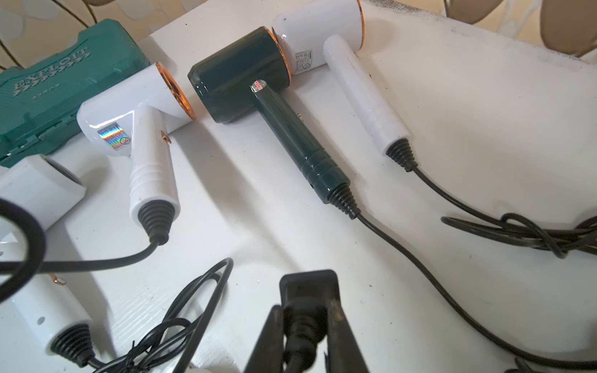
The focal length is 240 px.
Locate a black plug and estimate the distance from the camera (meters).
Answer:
(306, 285), 0.098 meters

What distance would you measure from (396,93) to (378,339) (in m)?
0.251

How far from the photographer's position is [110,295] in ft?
0.772

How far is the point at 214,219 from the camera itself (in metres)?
0.254

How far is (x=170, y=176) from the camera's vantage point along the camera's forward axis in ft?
0.655

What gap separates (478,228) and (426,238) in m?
0.040

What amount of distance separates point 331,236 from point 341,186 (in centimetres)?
4.6

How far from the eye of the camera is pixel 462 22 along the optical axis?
346 mm

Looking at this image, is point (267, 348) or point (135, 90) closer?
point (267, 348)

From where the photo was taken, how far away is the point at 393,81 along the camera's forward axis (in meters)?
0.310

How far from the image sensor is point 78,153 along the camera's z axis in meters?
0.339

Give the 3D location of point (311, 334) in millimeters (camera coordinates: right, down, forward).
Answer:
(4, 47, 83)

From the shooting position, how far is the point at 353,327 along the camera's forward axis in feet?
0.625

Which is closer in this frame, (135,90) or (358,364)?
(358,364)

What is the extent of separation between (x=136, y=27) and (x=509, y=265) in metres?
0.726

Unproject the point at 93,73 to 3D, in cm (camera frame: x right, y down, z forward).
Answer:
(-30.6, -15.8, 35.8)

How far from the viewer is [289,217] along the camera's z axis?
9.52 inches

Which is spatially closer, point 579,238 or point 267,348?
point 267,348
